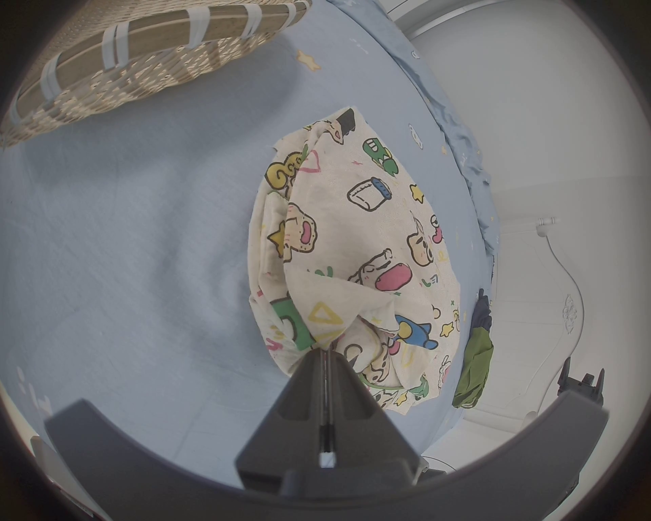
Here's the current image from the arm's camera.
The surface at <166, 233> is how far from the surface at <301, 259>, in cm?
7.7cm
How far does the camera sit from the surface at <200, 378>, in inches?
3.1in
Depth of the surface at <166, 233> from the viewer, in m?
0.074m
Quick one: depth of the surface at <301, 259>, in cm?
9.9cm
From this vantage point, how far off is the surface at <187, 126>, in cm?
7.5cm
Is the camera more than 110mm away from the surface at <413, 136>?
Yes
